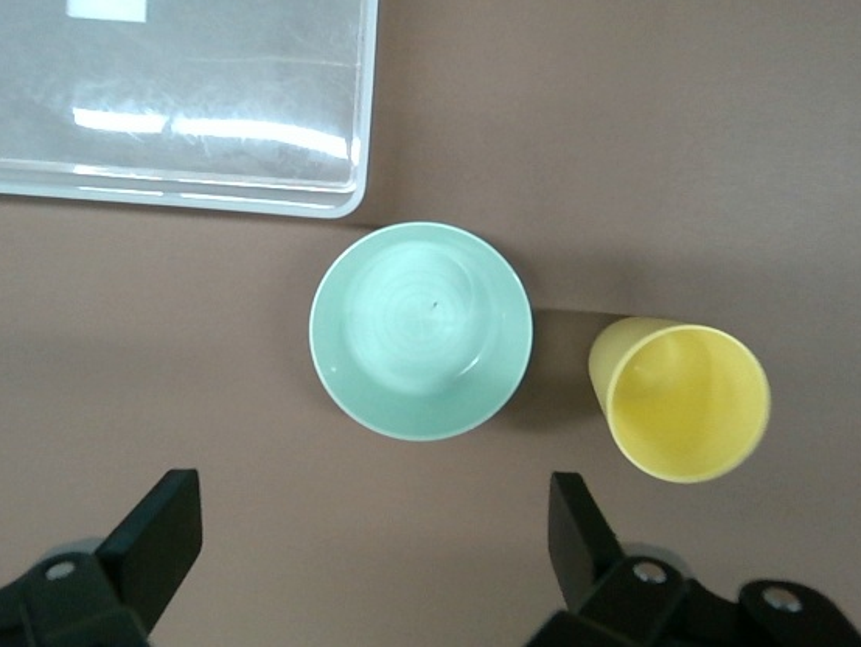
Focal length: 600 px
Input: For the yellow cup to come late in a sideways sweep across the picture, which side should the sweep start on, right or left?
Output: left
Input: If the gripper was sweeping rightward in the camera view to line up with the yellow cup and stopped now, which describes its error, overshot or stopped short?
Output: stopped short
